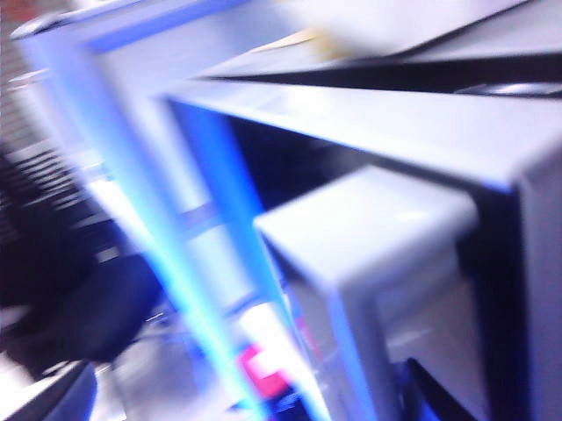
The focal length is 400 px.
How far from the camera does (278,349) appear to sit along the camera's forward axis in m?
0.446

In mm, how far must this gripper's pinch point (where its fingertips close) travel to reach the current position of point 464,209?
60

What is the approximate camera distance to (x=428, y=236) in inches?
3.22

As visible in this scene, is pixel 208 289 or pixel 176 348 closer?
pixel 208 289

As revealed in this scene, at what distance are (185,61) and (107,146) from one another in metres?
0.151

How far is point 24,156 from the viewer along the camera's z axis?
84.33 inches

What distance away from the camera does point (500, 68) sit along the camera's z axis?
12.4cm

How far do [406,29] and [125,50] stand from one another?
43.6 cm

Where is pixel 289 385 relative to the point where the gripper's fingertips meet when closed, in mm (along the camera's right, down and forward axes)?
(14, 216, 479)

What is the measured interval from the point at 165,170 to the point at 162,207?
0.165 feet

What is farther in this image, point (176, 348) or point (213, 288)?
point (176, 348)

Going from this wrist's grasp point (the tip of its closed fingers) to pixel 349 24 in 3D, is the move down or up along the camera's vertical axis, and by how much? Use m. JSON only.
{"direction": "up", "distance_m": 0.109}

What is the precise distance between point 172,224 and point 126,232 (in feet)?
3.230

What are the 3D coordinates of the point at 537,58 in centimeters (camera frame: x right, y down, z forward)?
(7.2, -4.3, 11.4)

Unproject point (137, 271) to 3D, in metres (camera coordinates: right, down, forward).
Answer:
(-0.501, 0.211, 1.350)

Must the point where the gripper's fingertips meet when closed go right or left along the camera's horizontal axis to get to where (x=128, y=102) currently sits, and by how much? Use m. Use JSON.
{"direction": "left", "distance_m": 0.188}

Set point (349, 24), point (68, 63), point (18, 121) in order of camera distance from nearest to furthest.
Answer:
point (349, 24), point (68, 63), point (18, 121)

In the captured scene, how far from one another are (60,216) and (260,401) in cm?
117.5

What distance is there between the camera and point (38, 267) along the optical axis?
1.280m

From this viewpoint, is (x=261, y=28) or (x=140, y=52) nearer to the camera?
(x=140, y=52)

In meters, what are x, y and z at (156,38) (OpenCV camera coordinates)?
(-0.162, -0.215, 0.504)

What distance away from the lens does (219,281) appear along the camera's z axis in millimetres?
615

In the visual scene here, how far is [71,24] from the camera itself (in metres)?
0.445

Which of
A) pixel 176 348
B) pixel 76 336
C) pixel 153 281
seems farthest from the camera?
pixel 176 348

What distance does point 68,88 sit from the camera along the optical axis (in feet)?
1.509

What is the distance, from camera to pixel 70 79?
45.8cm
